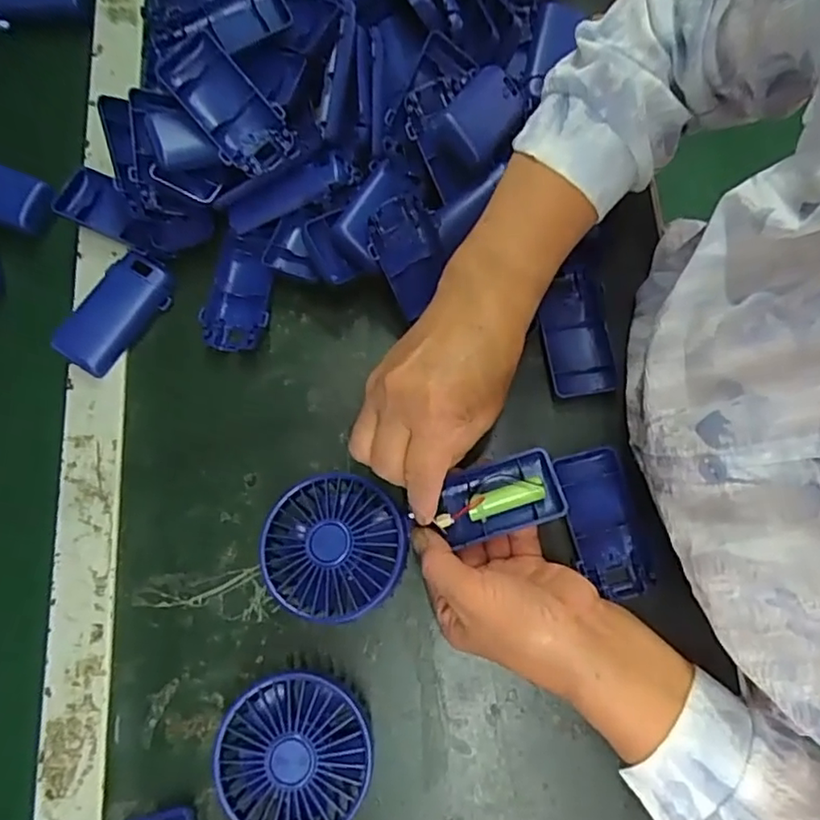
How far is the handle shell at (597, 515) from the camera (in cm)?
40.2
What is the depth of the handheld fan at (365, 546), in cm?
37.4
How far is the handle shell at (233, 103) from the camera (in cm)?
41.0
